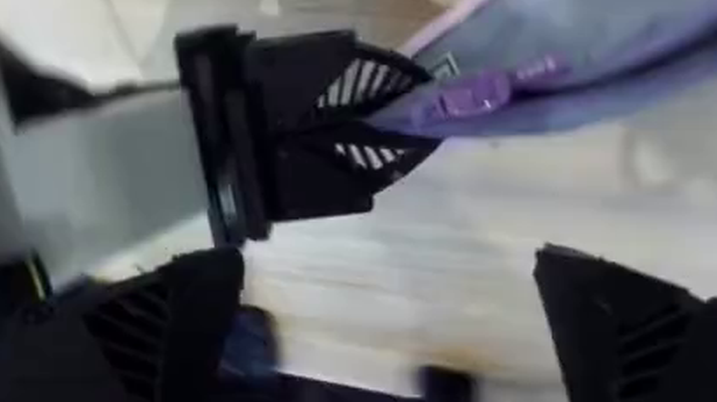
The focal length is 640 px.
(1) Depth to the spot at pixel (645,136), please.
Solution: Close to 0.366 m.
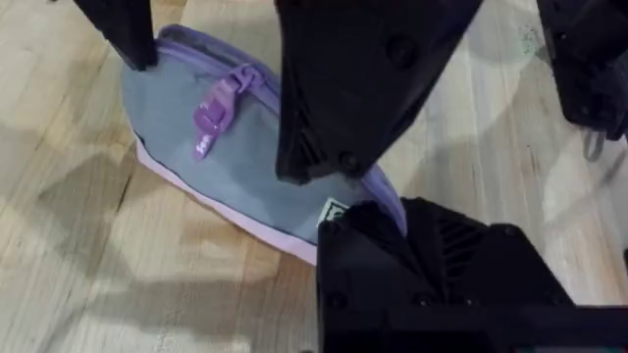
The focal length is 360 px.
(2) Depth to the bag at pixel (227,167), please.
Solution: Close to 0.207 m.
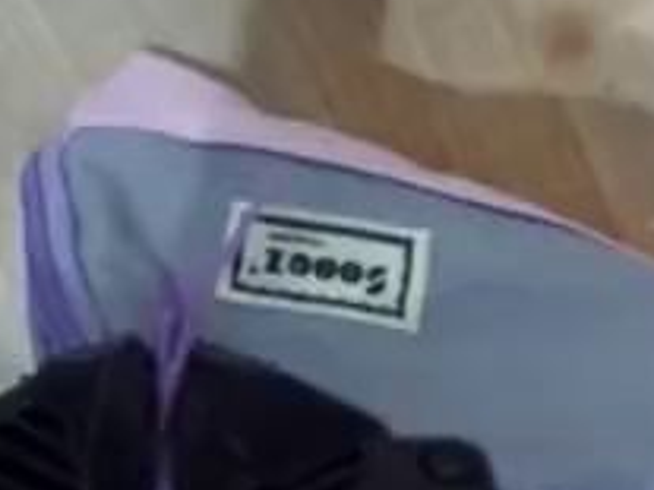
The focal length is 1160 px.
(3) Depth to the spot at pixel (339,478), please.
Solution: Close to 0.162 m.
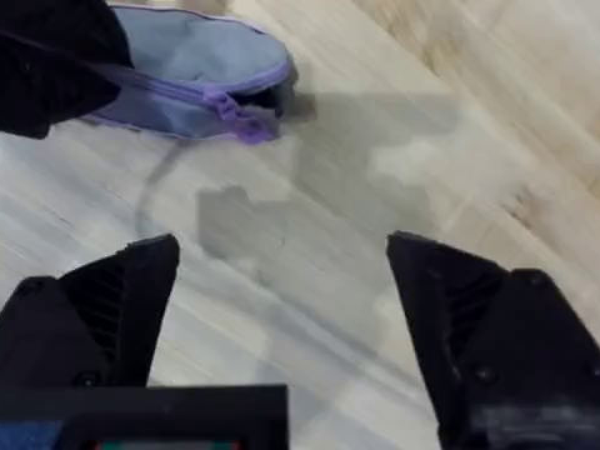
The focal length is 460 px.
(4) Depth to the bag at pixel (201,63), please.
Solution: Close to 0.269 m.
